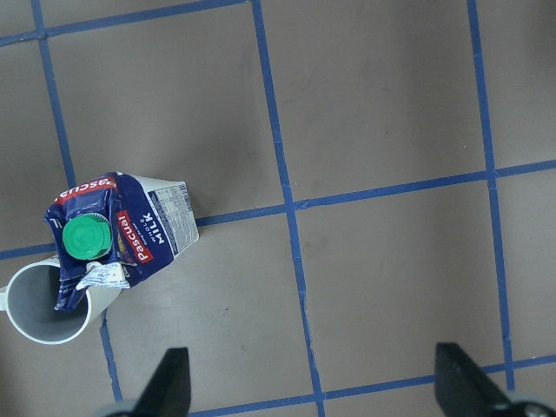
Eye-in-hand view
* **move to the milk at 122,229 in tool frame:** 0.13 m to the left, then 0.03 m up, then 0.15 m forward
